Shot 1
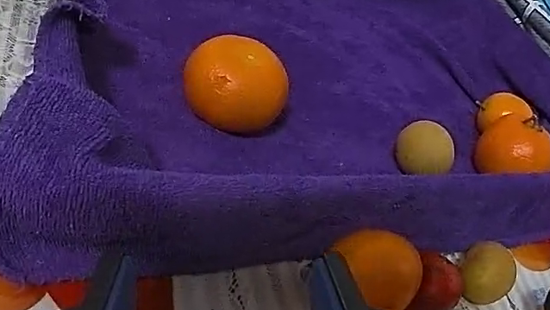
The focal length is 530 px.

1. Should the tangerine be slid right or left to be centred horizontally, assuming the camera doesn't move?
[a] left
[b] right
[a]
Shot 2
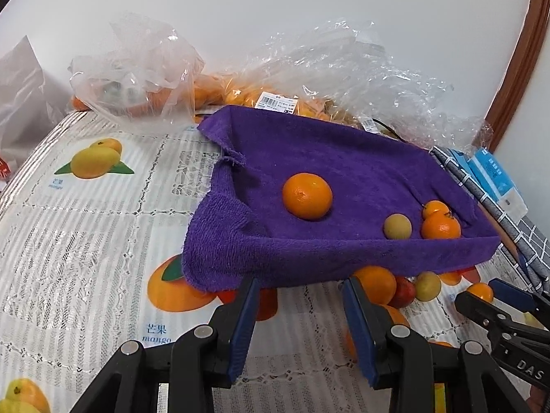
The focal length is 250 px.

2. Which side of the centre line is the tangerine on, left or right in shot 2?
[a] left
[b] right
[b]
